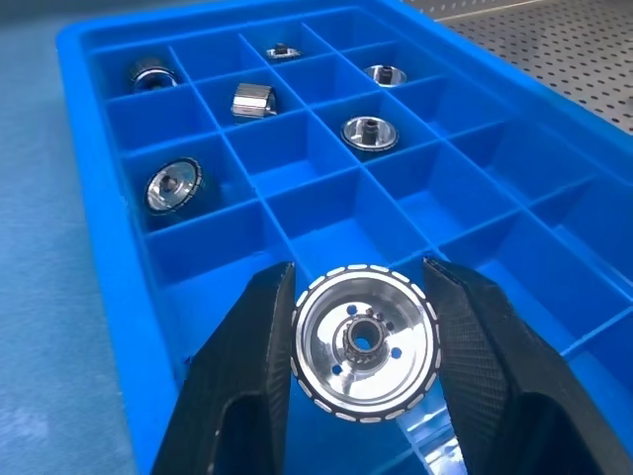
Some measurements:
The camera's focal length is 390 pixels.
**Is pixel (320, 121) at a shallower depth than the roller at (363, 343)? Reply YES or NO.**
NO

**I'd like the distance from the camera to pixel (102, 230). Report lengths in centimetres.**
14.0 cm

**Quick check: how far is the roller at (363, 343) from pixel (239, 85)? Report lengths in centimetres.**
19.6 cm

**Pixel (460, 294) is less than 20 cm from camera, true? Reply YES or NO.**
YES

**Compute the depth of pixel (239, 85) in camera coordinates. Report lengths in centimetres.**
23.8 cm

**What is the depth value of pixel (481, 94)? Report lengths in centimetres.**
22.9 cm

